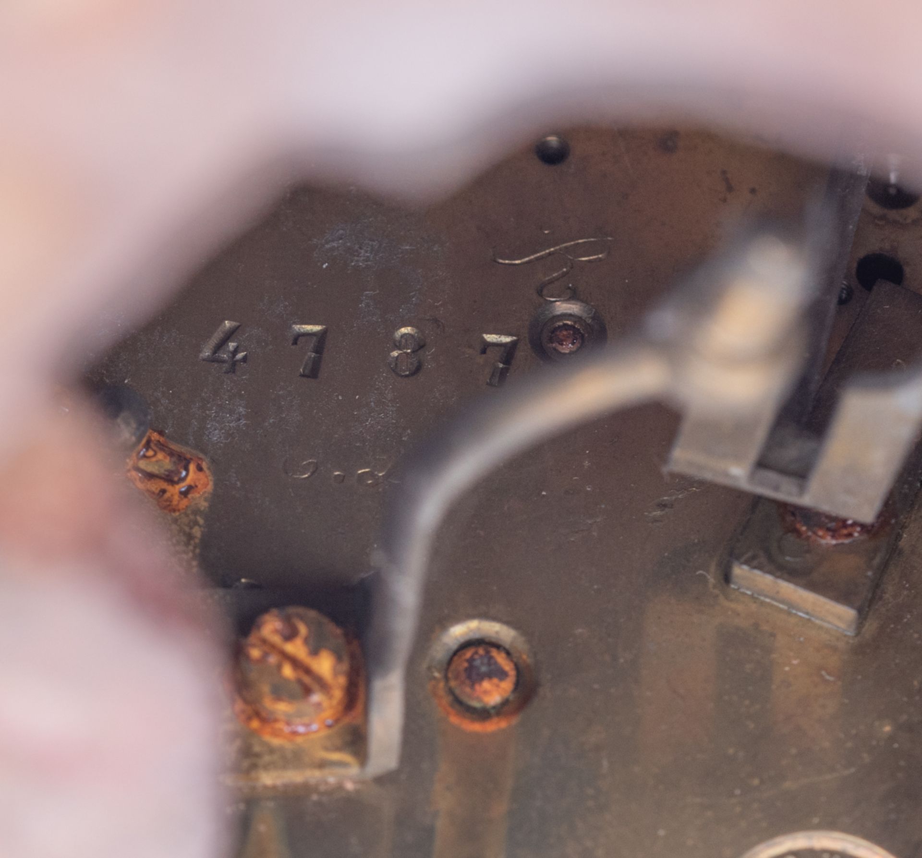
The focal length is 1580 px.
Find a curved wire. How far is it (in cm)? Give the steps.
Pixel: (454, 478)
Endpoints: (365, 766), (642, 342)
Apparent size = √((642 - 365)² + (766 - 342)²) = 506 px
Physical size ≈ 2.3 cm
Distance = focal length · physical size / apparent size = 1580 · 2.3 / 506 = 7.2 cm
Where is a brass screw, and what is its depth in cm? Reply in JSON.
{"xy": [293, 674], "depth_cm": 6.6}
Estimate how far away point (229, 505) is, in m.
0.074
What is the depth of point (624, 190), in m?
0.080
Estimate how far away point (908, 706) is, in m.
0.070
